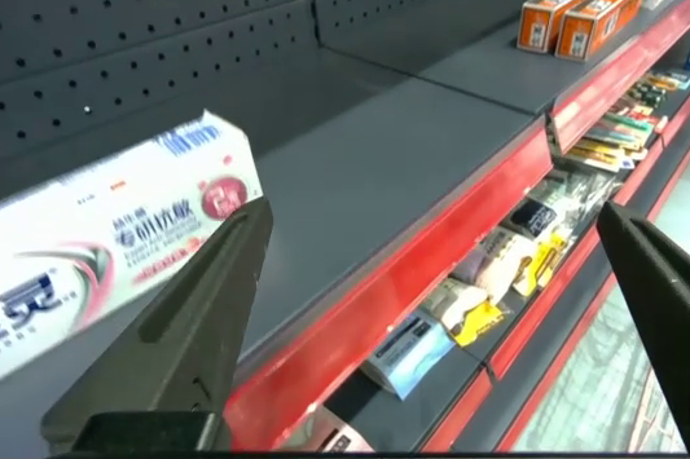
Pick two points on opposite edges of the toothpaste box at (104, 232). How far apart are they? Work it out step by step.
True size ≈ 7.2 cm
Edge pixels: (70, 175), (141, 295)
Size in pixels = √((141 − 70)² + (295 − 175)²) = 139 px
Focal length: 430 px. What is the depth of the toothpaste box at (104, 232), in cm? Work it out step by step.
Depth = focal length × true size ÷ size in pixels = 430 × 7.2 ÷ 139 = 22.3 cm
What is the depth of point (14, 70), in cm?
33.4
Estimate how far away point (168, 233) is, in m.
0.239
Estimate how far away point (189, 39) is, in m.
0.422
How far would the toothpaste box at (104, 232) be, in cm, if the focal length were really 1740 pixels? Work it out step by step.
Depth = focal length × true size ÷ size in pixels = 1740 × 7.2 ÷ 139 = 90.1 cm
